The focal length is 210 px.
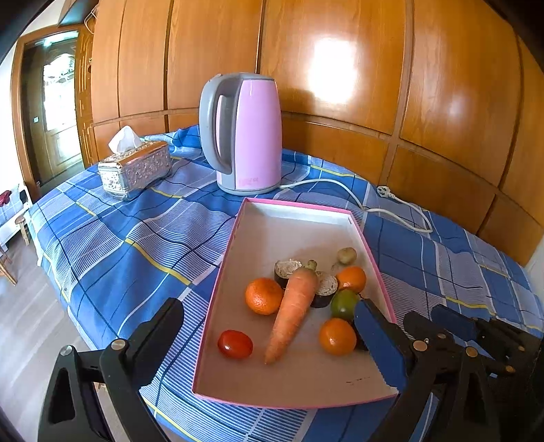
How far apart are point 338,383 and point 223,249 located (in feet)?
0.734

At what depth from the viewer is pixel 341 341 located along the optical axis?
0.532 feet

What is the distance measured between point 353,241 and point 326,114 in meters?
0.359

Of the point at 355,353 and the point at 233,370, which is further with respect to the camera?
the point at 355,353

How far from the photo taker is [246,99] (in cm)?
33.0

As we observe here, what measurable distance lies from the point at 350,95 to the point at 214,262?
0.497 metres

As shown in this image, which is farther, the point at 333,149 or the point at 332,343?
the point at 333,149

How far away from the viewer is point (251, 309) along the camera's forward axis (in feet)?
0.688

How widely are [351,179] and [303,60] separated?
34.7 centimetres

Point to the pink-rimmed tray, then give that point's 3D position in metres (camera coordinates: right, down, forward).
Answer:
[232,246], at (-0.050, 0.032, 0.269)

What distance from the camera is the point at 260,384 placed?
14.3cm

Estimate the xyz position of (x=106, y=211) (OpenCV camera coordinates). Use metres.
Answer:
(-0.361, -0.030, 0.362)

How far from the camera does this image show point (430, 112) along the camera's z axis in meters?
0.370

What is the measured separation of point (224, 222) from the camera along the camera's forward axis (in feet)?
1.120

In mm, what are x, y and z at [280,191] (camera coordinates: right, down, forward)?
(19, -64, 452)

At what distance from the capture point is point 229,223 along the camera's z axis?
33.8cm

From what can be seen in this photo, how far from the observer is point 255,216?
355 mm
